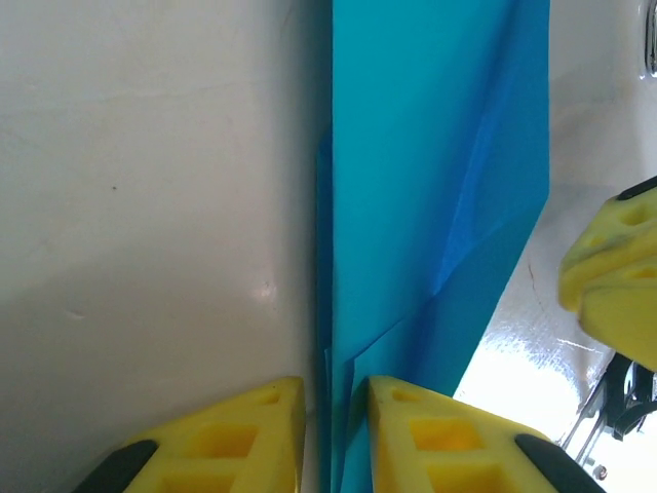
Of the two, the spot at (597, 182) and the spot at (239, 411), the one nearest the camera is the spot at (239, 411).
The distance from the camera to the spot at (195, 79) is 0.070 m.
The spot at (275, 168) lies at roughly 0.082 m from the camera.
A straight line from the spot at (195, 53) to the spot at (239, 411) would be 0.064 m long.
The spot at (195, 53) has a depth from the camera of 0.069 m.
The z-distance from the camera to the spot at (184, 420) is 0.070 m.
